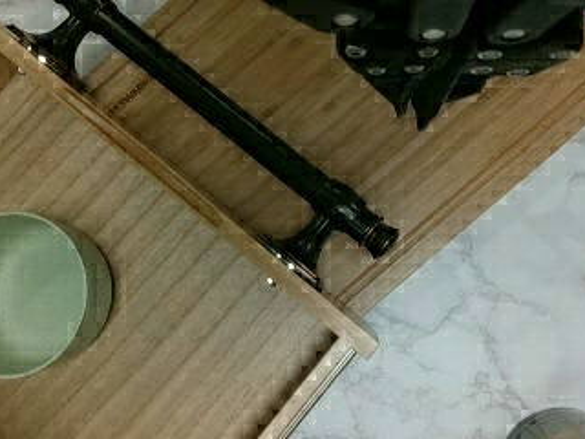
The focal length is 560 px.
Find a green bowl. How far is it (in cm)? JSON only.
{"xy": [13, 295], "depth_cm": 42.4}
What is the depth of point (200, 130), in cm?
44.3
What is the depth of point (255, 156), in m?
0.374
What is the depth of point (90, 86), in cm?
45.2
